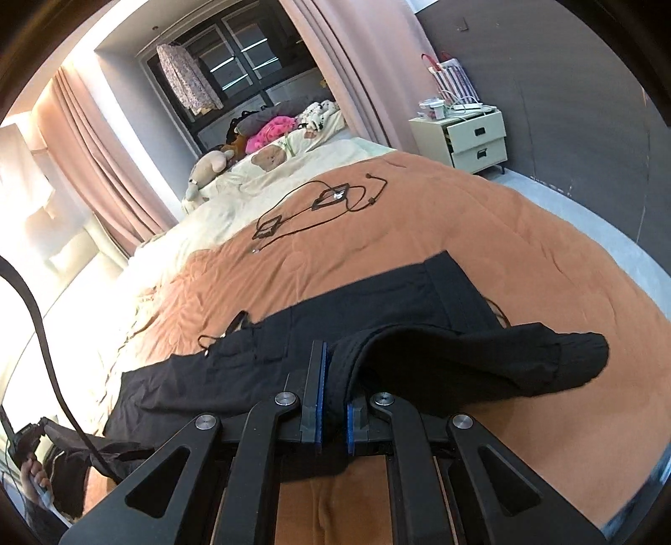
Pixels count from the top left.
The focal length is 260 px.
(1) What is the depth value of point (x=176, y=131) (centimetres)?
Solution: 157.6 cm from the camera.
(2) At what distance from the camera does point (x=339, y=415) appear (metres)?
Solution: 0.082 m or so.
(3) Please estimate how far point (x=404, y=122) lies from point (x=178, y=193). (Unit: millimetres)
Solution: About 1410 mm.
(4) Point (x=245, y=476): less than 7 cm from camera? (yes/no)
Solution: Yes.
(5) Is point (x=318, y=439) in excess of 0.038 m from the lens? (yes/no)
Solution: Yes.
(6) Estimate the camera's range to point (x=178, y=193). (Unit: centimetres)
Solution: Roughly 140.0 cm.
